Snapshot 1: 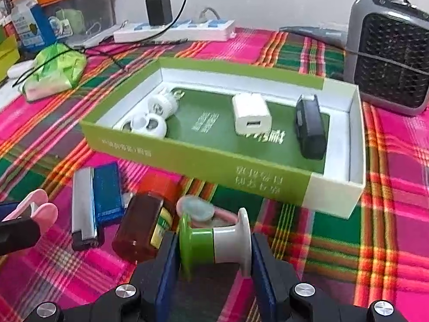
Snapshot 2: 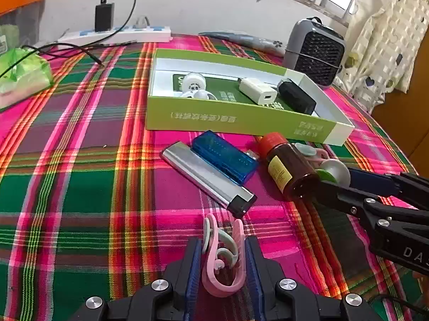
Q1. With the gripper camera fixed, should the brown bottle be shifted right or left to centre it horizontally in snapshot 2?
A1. left

